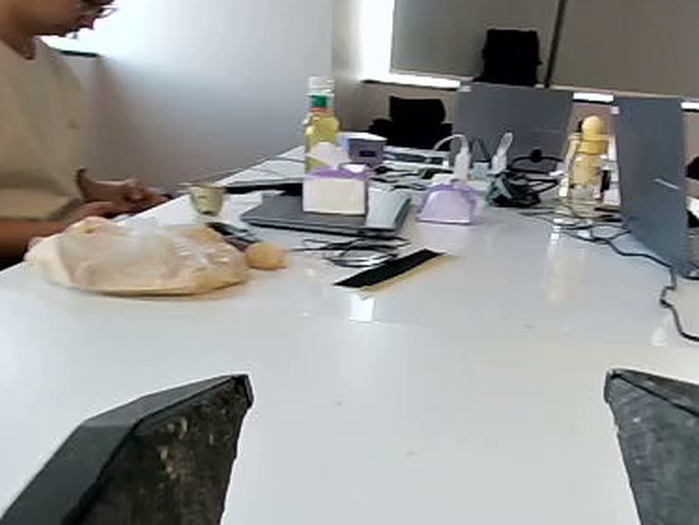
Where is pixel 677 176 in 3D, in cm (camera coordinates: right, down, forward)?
(44.2, -11.6, 75.0)

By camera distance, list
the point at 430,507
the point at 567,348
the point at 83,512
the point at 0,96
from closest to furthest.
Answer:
1. the point at 83,512
2. the point at 430,507
3. the point at 567,348
4. the point at 0,96

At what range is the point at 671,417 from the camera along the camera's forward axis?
70 millimetres

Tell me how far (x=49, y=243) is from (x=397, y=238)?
1.555 ft

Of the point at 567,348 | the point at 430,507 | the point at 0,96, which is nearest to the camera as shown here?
the point at 430,507

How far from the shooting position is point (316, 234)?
0.876 m

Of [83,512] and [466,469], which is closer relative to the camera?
[83,512]

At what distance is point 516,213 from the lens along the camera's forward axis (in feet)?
3.930

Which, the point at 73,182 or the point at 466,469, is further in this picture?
the point at 73,182

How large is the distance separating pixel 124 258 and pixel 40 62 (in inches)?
27.53

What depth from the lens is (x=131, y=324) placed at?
54.1 cm

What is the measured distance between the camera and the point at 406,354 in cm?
49.7

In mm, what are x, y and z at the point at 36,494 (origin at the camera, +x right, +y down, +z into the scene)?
(-33, 25, 61)

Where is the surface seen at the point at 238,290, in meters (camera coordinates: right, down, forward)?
(-0.121, 0.033, 0.643)

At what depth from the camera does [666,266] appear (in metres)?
0.832

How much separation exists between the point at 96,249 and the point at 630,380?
0.611 metres

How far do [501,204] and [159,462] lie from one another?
49.59 inches

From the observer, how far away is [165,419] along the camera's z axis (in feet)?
0.246

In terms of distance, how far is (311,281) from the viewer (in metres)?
0.683

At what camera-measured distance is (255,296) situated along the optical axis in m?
0.625

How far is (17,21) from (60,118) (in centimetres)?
17.0

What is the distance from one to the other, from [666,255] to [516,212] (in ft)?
1.391

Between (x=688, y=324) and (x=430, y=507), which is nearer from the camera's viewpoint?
(x=430, y=507)
